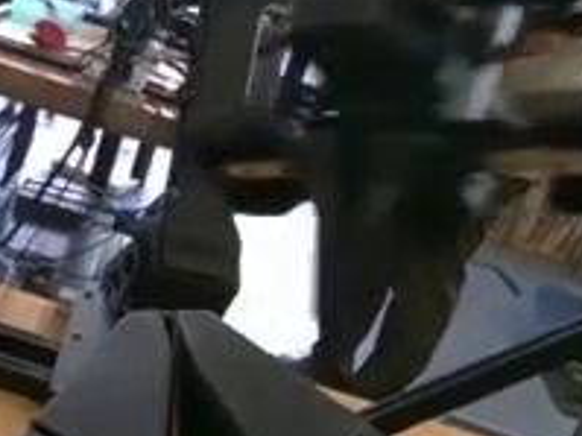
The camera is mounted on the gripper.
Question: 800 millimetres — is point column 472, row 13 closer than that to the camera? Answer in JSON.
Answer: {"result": true}

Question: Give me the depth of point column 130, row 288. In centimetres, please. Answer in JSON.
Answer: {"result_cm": 69.2}

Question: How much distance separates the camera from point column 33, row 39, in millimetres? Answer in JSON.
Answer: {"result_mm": 2184}

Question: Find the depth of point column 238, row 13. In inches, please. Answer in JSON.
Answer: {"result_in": 27.2}

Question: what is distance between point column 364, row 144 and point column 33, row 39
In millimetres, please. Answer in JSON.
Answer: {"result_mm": 1931}

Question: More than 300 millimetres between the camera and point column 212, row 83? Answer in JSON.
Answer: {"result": true}

